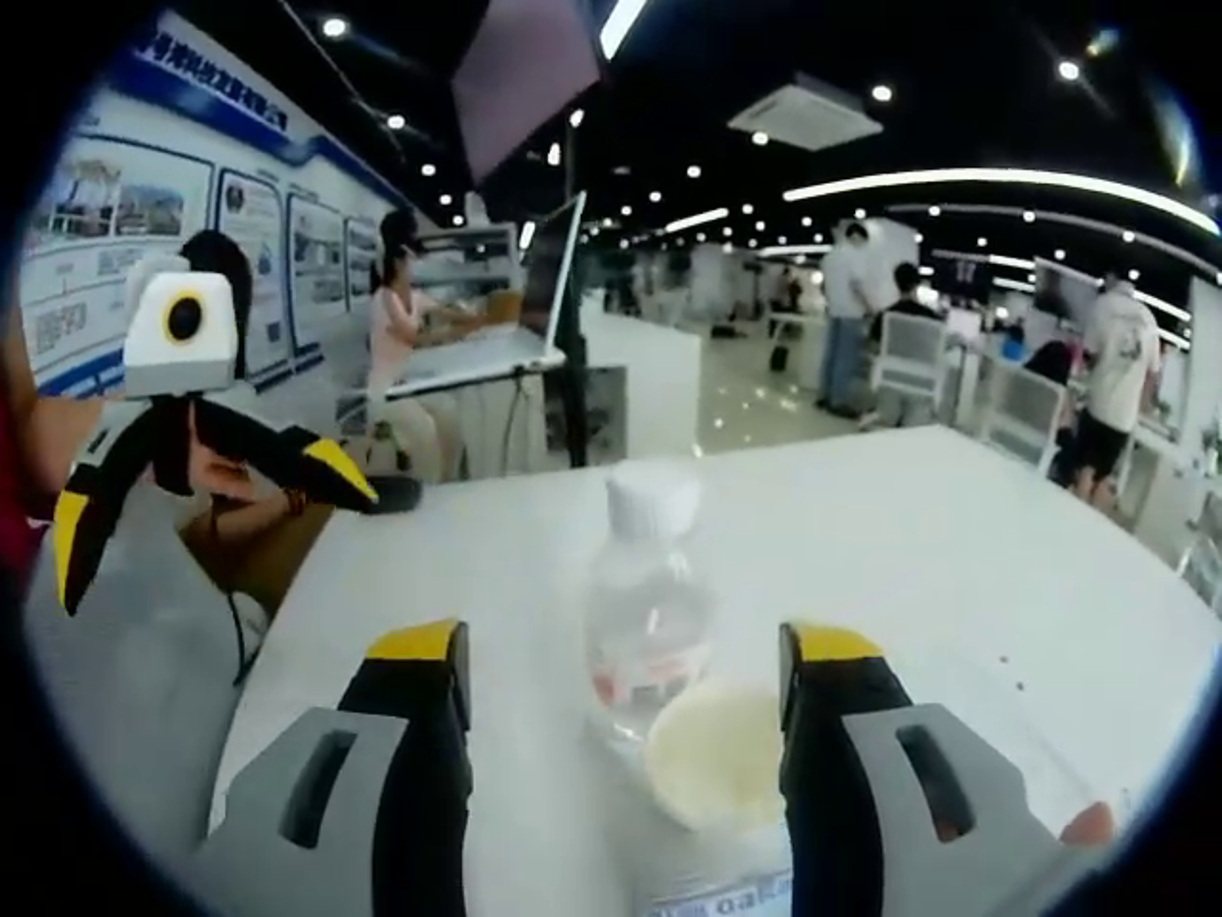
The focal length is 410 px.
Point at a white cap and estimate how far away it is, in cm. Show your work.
Position in the image: (652, 495)
Edges: (610, 500), (697, 500)
Apparent span = 697 - 610 = 87 px
Physical span: about 3.1 cm
Depth = focal length * physical span / apparent span = 410 * 3.1 / 87 = 14.6 cm
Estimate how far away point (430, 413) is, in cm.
155.8
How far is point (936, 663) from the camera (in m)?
0.210
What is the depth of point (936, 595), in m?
0.280
